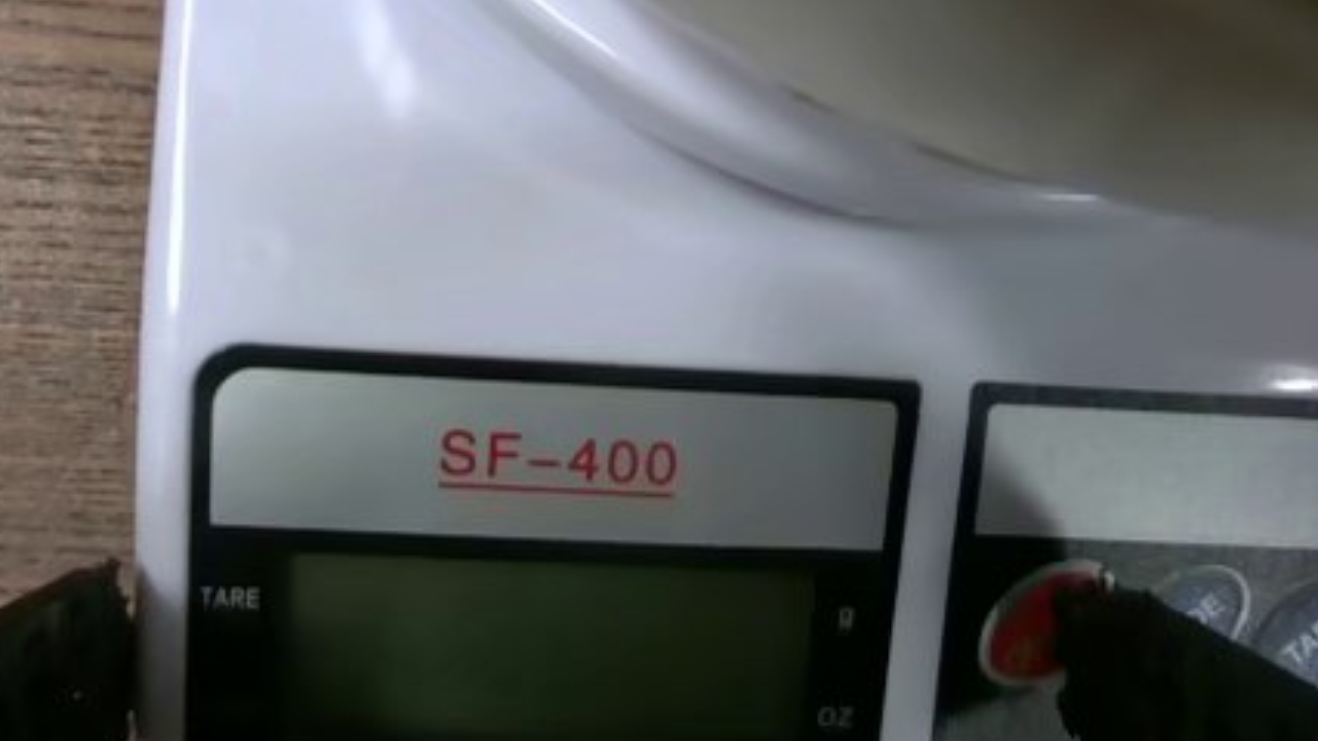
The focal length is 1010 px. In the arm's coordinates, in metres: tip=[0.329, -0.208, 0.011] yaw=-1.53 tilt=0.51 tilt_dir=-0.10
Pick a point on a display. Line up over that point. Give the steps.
Display: at (513, 665)
Where the gripper would land: (611, 632)
Offset right in the picture ≈ -0.009 m
Offset up in the picture ≈ -0.004 m
Picture right, in the arm's axes = (cos(yaw), sin(yaw)) = (cos(-1.53), sin(-1.53)) = (0.041, -0.999)
Picture up, in the arm's axes = (-sin(yaw), cos(yaw)) = (0.999, 0.041)
Move = offset right × picture right + offset up × picture up = -0.009 × (0.041, -0.999) + (-0.004) × (0.999, 0.041) = (-0.004, 0.009) m
Goal = tip + move = (0.329, -0.208) + (-0.004, 0.009) = (0.325, -0.199) m
Length of the move = √((-0.004)² + 0.009²) = 0.010 m
Lined up before moving (within 0.02 m)? 0.010 < 0.02, so yes
